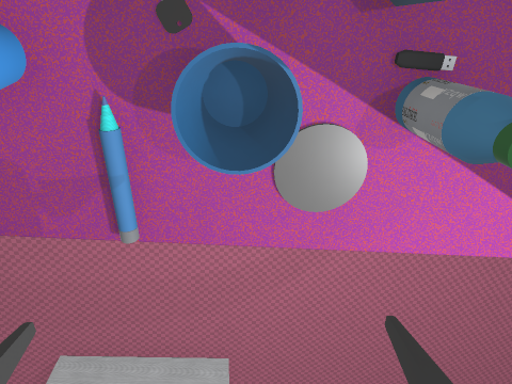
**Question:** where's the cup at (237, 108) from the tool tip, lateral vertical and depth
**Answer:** 4 millimeters to the right; 12 millimeters up; 243 millimeters forward

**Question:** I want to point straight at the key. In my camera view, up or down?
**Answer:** up

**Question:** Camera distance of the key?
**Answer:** 280 millimeters

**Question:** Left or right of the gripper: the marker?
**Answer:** left

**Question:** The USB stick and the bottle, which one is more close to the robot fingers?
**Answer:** the bottle

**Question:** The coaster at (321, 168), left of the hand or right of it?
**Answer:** right

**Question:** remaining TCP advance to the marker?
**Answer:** 226 millimeters

